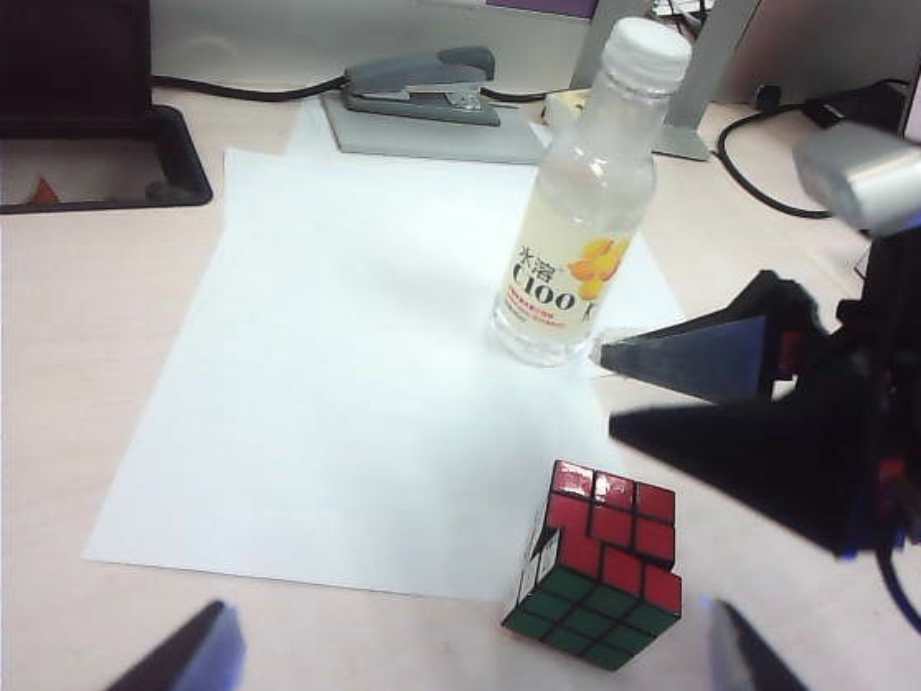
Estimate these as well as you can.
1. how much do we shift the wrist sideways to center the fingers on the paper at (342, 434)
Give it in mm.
95 mm left
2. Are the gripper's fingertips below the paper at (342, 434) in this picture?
Yes
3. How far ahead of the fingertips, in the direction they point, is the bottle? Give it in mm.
Approx. 305 mm
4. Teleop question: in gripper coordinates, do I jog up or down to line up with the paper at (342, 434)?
Down
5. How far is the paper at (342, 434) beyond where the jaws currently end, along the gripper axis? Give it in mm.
Approx. 239 mm
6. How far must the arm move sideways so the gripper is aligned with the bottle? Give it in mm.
34 mm right
